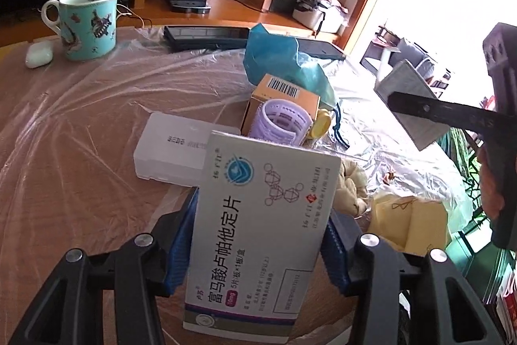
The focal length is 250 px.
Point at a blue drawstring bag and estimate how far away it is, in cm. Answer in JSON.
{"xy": [282, 58], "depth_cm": 25.8}
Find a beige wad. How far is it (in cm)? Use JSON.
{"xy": [354, 186], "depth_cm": 19.3}
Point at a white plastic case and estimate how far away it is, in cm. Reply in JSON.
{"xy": [174, 154], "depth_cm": 17.7}
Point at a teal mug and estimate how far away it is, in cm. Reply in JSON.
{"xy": [88, 24], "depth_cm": 22.7}
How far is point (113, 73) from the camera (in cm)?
25.5
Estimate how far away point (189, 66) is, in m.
0.304
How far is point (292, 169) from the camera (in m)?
0.084
